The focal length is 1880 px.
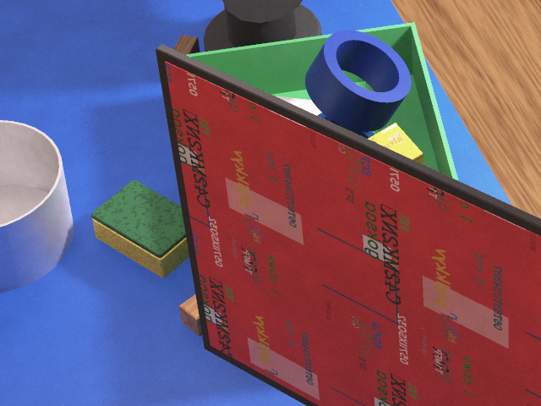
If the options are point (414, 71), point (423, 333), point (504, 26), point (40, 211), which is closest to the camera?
point (423, 333)

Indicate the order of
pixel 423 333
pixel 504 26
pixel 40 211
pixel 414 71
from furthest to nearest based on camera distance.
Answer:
1. pixel 504 26
2. pixel 414 71
3. pixel 40 211
4. pixel 423 333

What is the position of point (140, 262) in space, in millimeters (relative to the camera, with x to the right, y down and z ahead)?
(-137, 63, 1986)

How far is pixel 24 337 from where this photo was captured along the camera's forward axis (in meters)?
1.932

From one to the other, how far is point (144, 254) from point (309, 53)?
32.7 cm

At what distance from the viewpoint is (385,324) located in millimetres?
1521

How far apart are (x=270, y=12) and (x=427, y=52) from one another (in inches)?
62.09

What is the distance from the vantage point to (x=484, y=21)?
370.3 cm

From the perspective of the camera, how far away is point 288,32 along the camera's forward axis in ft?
7.106

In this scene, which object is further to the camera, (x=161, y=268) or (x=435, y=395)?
(x=161, y=268)

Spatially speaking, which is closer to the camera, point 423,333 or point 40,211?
point 423,333

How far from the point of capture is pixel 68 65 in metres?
2.239

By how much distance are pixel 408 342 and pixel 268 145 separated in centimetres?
19.8

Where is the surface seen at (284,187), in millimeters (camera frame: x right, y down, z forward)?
(11, -12, 1494)

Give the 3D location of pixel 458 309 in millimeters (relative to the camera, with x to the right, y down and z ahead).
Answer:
(144, 82, 1442)

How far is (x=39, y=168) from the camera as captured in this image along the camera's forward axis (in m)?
2.058

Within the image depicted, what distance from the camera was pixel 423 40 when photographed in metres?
3.679

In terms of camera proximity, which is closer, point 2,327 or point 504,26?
point 2,327

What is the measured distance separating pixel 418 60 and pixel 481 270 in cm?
72.9

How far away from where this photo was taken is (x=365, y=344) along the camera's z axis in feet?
5.113

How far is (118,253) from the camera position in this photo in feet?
6.586

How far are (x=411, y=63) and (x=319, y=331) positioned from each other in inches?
25.07

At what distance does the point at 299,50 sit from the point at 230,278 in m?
0.549
